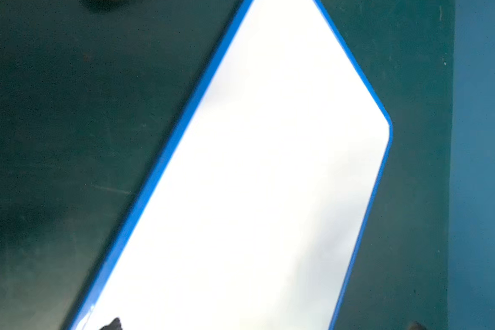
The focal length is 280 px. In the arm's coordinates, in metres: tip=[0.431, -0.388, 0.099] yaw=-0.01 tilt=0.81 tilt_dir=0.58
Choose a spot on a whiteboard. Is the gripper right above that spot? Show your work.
Whiteboard: pixel (256, 178)
Going straight down, the gripper lands at: (166, 251)
Error right in the image: about 0.062 m
Error up in the image: about 0.032 m
Image right, in the arm's axes = (cos(yaw), sin(yaw)) = (cos(-0.01), sin(-0.01)) = (1.000, -0.010)
Image up, in the arm's axes = (-sin(yaw), cos(yaw)) = (0.010, 1.000)
Move = error right * image right + error up * image up = 0.062 * (1.000, -0.010) + 0.032 * (0.010, 1.000) = (0.062, 0.031) m
Target = tip + move = (0.431, -0.388) + (0.062, 0.031) = (0.493, -0.357) m
Distance to move = sqrt(0.062^2 + 0.031^2) = 0.069 m
Lined up (within 0.02 m)? 0.069 >= 0.02, so no
